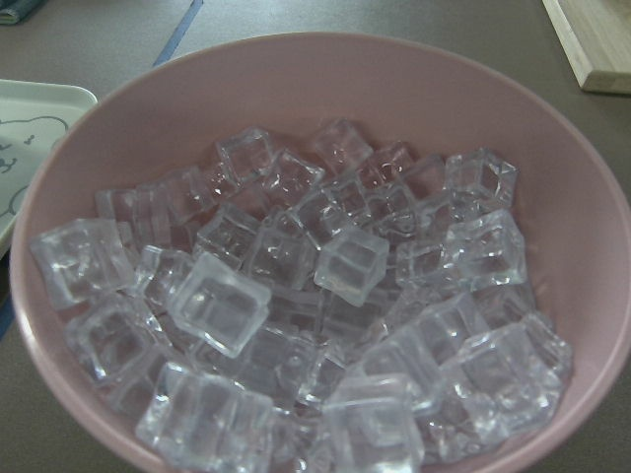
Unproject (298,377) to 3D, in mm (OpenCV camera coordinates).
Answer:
(-6, 48, 158)

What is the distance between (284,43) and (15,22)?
1.139 feet

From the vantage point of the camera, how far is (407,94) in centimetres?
22.6

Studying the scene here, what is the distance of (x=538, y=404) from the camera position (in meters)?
0.13

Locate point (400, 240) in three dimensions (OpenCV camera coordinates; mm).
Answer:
(38, 1, 207)

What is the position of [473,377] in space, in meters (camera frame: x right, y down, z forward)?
(0.048, 0.043, 0.141)

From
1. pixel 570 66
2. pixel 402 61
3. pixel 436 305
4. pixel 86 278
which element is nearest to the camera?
pixel 86 278

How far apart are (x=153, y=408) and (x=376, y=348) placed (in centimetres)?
7.2

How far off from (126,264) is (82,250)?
1.7 centimetres

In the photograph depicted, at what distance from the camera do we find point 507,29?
0.42 metres

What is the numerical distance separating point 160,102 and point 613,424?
247mm

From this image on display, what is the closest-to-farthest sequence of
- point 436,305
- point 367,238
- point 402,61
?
point 436,305, point 367,238, point 402,61

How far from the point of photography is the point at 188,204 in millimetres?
208

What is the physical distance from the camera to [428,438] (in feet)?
0.44

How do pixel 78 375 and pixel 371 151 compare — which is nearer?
pixel 78 375

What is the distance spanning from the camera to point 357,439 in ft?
0.40

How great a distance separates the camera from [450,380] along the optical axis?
14.3cm

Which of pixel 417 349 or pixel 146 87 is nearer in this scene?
pixel 417 349

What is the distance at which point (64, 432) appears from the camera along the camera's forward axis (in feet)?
0.65

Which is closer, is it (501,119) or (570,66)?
(501,119)

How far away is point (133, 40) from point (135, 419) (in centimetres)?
37.7

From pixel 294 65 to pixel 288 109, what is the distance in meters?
0.02

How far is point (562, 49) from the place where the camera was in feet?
1.31
